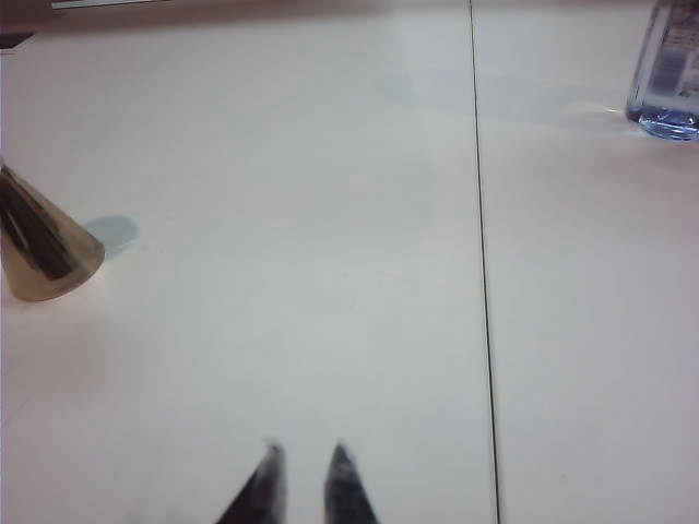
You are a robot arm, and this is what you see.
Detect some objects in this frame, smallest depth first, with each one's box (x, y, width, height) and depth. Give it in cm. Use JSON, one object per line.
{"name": "gold metallic cone", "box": [0, 167, 105, 134], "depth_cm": 26.1}
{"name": "clear blue bottle", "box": [627, 0, 72, 141], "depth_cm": 31.0}

